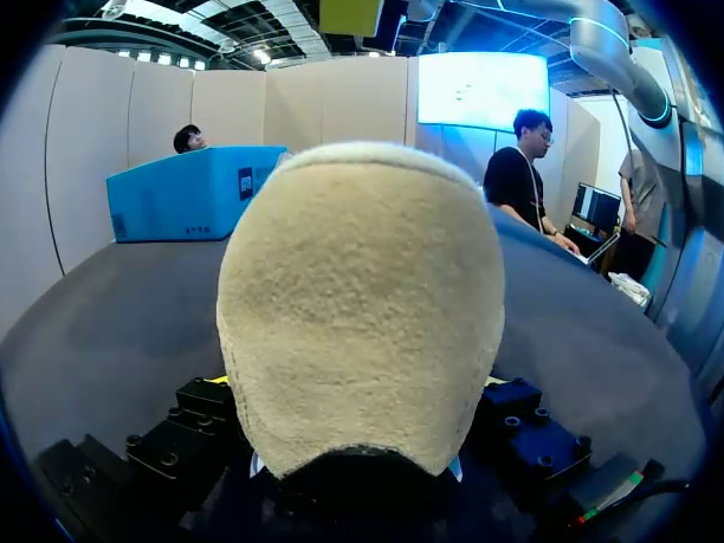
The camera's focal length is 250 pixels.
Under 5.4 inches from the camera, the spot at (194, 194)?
no

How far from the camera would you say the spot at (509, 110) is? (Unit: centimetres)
about 123.8 centimetres

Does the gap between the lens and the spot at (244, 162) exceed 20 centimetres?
yes

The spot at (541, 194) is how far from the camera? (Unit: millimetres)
about 1113 millimetres

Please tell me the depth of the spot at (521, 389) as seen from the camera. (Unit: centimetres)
about 6.7 centimetres

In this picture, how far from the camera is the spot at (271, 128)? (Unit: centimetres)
about 225.1 centimetres

